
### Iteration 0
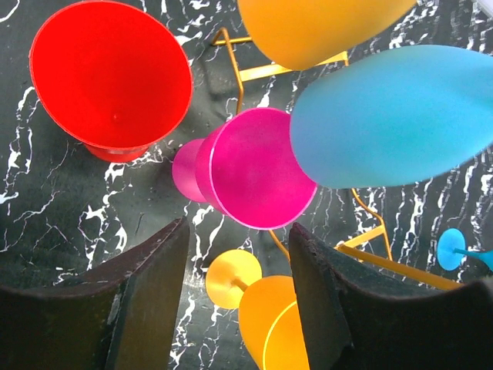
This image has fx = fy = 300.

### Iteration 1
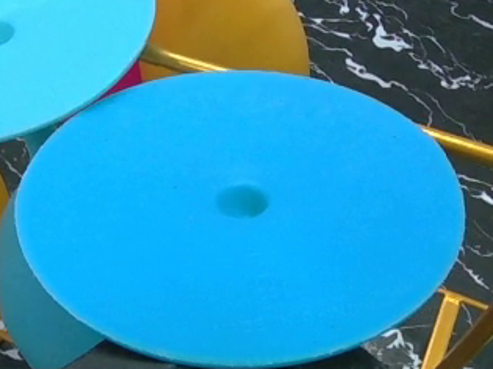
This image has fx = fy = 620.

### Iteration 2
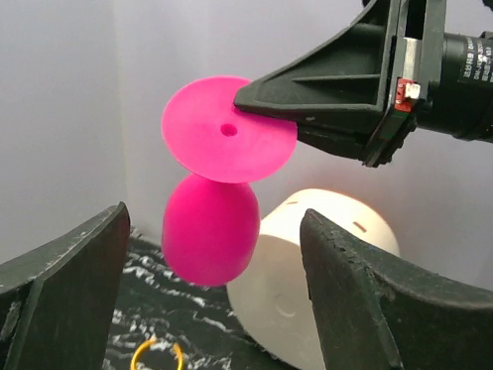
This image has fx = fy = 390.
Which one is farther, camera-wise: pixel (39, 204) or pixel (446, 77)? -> Pixel (39, 204).
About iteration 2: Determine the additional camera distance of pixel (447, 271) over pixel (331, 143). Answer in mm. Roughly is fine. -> 458 mm.
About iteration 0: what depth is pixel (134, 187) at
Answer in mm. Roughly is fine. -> 328 mm.
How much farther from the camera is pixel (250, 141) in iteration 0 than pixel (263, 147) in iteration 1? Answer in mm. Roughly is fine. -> 151 mm.
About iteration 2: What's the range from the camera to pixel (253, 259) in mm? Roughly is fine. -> 595 mm.
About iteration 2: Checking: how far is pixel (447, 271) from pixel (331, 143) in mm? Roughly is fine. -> 570 mm.
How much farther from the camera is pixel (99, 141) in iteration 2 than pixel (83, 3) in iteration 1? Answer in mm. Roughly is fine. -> 731 mm.
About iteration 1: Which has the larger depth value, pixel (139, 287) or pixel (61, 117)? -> Pixel (61, 117).
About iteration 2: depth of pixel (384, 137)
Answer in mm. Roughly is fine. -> 219 mm.
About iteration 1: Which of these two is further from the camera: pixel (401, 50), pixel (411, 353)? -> Pixel (401, 50).
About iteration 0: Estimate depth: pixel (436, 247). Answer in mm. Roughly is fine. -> 517 mm.
